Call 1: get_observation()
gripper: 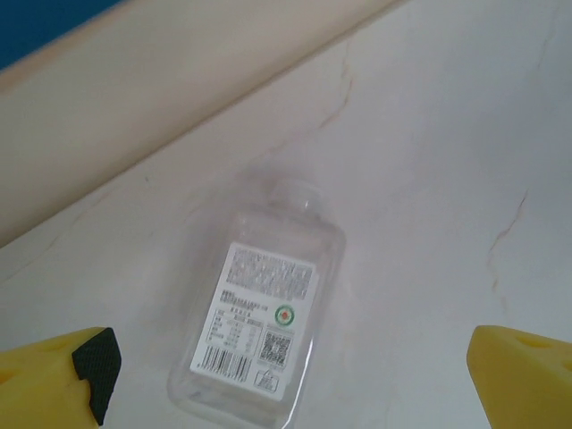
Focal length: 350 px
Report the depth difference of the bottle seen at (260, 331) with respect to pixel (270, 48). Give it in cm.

-8.8

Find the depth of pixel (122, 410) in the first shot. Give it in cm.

26.0

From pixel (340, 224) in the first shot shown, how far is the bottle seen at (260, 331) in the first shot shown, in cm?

11.2

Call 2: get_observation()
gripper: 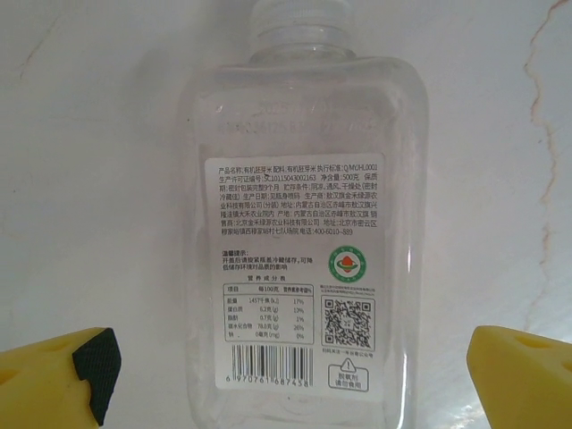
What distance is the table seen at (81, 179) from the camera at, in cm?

18.5

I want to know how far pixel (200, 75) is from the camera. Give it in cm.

16.9

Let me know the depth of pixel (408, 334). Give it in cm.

16.8

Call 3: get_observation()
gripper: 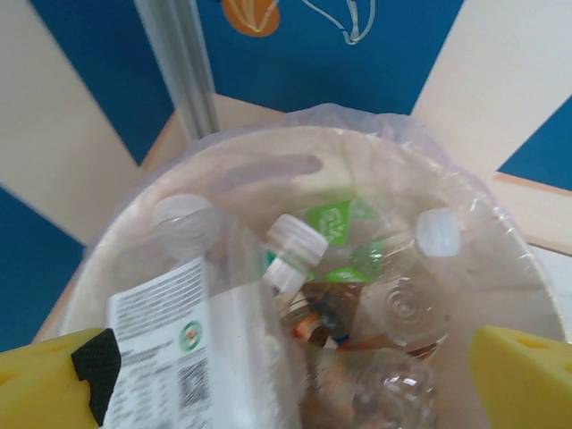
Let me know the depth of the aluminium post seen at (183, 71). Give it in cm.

41.8

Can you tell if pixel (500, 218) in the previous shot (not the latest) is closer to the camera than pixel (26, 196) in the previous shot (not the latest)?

yes

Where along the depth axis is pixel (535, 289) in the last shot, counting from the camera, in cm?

19.5

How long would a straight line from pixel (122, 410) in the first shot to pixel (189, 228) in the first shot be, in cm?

14.5

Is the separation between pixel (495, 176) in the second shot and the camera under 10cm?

no

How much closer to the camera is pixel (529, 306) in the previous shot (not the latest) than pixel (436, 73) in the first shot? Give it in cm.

16.0

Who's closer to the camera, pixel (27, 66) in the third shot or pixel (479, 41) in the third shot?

pixel (27, 66) in the third shot

